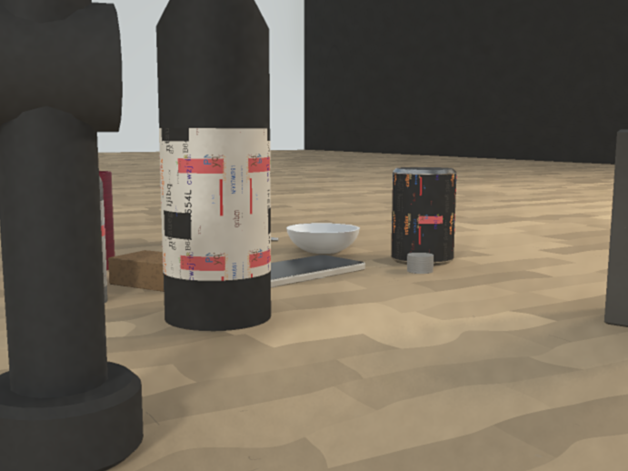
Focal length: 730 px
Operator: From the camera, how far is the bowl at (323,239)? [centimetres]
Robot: 89.3 cm or so.
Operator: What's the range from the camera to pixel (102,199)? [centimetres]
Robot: Depth: 64.3 cm.
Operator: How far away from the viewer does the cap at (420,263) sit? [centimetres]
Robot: It's 79.1 cm away.
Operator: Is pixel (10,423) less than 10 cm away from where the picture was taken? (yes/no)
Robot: No.
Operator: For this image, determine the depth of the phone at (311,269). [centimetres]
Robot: Close to 77.1 cm.
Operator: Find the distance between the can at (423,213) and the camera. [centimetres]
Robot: It's about 82.7 cm away.
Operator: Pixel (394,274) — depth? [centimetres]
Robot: Approximately 79.1 cm.
